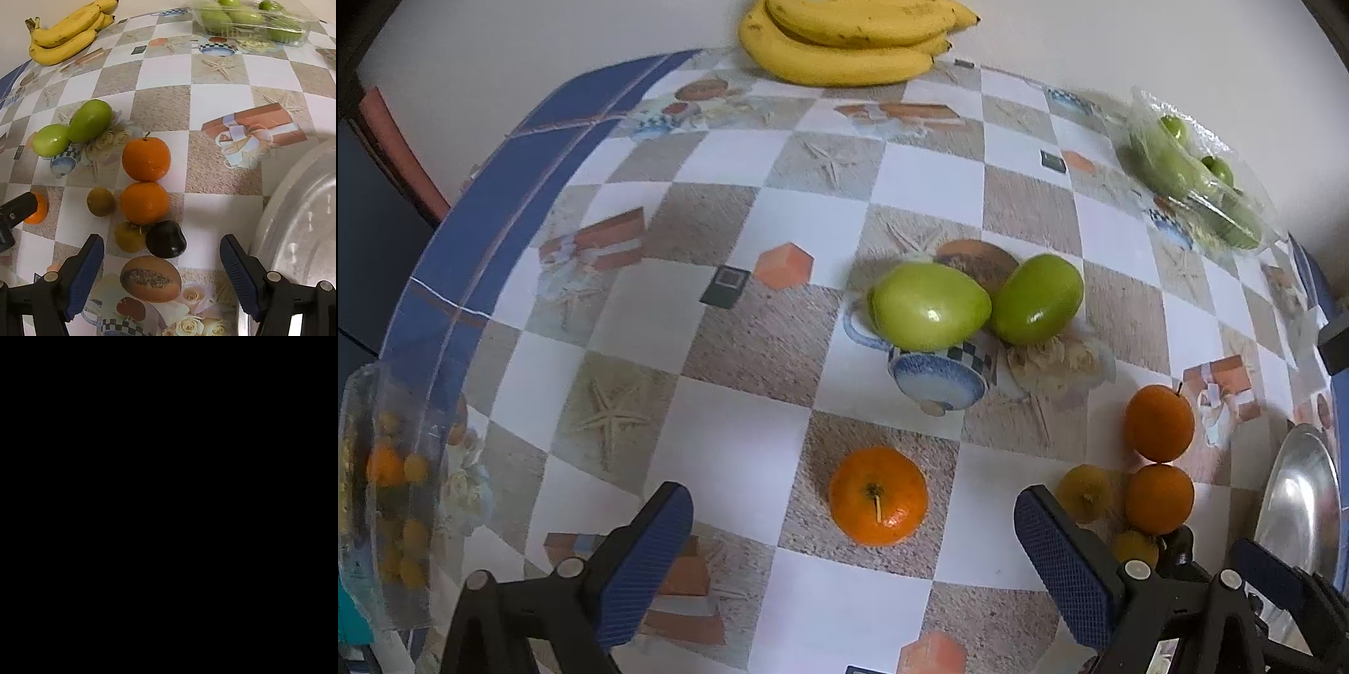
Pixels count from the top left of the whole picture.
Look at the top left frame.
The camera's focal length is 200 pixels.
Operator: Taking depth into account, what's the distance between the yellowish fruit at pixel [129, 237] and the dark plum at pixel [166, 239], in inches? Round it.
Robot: 1
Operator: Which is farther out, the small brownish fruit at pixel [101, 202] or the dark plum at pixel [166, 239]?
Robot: small brownish fruit
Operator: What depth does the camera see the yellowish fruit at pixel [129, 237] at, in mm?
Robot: 137
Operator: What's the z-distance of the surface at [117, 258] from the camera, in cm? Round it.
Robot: 15
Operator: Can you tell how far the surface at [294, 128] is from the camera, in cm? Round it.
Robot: 16
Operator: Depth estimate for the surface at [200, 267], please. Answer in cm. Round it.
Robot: 14
